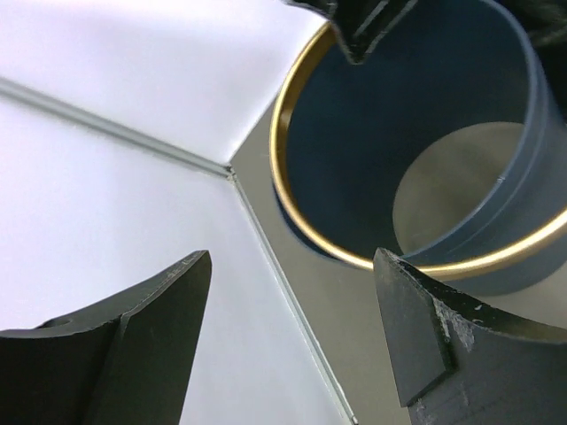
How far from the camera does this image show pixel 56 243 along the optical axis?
0.460 m

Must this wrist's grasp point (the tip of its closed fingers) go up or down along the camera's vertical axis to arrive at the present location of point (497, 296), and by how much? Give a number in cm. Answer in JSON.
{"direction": "down", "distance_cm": 7.6}

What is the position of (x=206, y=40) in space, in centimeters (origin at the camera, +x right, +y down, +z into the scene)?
(-16.4, -34.9, 69.4)

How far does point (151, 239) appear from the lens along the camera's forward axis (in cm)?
57.7

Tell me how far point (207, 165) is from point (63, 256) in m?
0.466

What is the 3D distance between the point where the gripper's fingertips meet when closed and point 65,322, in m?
0.090

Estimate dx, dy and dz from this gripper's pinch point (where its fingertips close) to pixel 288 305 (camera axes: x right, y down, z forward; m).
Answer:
(0.000, 0.145, 0.470)

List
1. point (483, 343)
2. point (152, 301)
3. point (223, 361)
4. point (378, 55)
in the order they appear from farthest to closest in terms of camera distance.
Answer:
point (223, 361) → point (378, 55) → point (152, 301) → point (483, 343)

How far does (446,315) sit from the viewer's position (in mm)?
80

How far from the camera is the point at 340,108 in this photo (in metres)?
0.383

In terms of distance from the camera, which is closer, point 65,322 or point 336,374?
point 65,322

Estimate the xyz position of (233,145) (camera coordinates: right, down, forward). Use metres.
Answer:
(-0.139, -0.172, 0.880)

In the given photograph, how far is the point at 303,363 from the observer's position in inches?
22.11

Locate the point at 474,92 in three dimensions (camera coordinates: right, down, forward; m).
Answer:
(0.211, -0.137, 0.388)

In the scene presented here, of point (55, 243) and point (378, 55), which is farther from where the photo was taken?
point (55, 243)

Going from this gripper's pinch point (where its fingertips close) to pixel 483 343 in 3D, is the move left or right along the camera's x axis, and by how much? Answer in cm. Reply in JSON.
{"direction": "right", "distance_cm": 3.5}

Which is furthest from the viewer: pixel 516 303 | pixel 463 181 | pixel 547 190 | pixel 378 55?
pixel 463 181

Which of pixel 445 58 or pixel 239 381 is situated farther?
pixel 239 381

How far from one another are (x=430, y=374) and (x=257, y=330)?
51.1 cm

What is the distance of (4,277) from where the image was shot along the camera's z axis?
1.274 feet

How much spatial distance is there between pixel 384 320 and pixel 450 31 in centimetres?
28.9

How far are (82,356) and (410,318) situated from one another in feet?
0.277

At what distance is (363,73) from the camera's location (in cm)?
35.9

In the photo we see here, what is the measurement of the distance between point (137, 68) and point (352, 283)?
578 mm

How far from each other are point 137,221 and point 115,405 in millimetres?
558

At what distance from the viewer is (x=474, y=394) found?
6.8 cm

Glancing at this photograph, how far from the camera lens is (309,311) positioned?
0.582 metres
